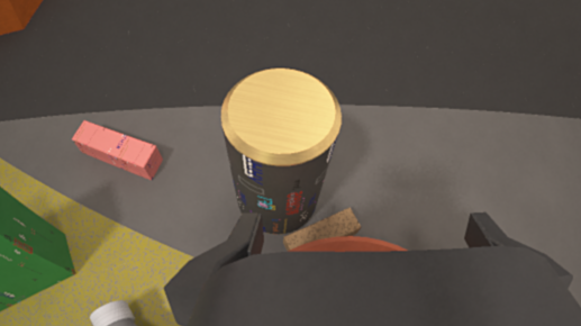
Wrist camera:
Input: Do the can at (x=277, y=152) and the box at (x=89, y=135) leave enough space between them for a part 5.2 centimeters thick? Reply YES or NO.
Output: YES
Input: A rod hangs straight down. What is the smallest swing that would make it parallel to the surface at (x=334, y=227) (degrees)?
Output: 90°
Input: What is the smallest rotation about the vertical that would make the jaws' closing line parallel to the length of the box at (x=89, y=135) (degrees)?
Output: 15°
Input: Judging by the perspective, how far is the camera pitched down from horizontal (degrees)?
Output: 61°
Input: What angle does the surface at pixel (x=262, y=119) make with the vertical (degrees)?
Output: 90°
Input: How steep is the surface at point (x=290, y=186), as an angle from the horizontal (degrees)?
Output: 90°
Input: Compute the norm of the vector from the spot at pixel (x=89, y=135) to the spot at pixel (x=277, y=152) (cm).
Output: 21.1 centimeters
